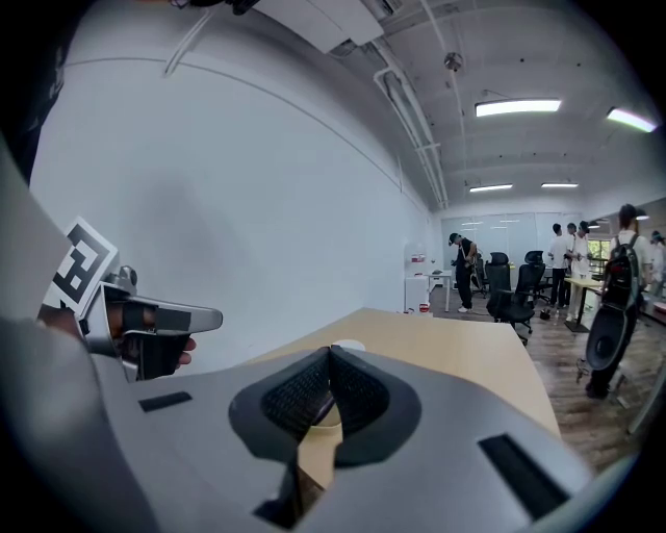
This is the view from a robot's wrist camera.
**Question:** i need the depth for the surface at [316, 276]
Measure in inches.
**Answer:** Around 33.0 in.

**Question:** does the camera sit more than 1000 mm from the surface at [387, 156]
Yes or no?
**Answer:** Yes.

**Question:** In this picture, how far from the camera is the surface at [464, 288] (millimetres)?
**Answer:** Around 2434 mm.

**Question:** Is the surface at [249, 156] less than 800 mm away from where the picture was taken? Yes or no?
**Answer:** Yes.

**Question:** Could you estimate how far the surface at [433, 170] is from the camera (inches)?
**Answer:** Around 94.1 in.

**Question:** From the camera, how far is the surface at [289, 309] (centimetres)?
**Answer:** Around 71.2 cm.

